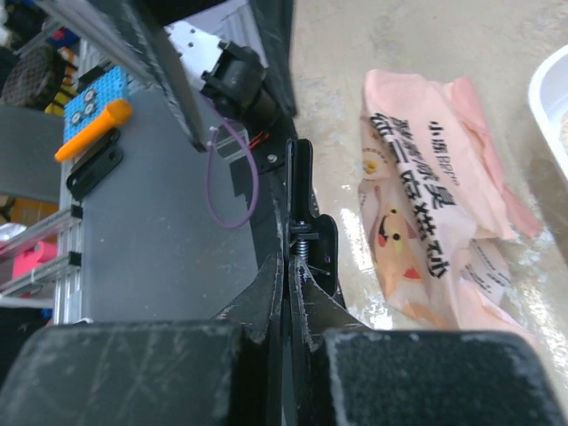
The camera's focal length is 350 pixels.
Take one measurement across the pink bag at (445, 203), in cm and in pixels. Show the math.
Real span ≈ 16.3 cm
Edge pixels: (360, 196), (528, 211)
Span in pixels = √((528 − 360)² + (211 − 196)²) = 169 px
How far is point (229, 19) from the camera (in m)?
0.713
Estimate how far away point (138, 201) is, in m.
0.677
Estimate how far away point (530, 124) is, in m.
0.408
